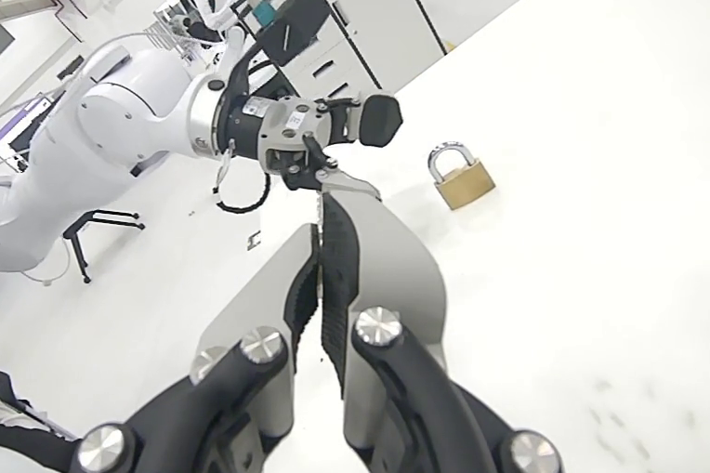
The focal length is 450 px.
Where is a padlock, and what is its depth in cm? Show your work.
Position in the image: (468, 182)
Edge pixels: (436, 185), (477, 160)
Size in pixels = √((477 − 436)² + (185 − 160)²) = 48 px
Actual size ≈ 4.0 cm
Distance from the camera = focal length × actual size ÷ size in pixels = 450 × 4.0 ÷ 48 = 37.5 cm
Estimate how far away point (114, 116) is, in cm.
39.3
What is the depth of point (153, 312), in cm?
262.1
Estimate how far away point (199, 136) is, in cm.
39.2
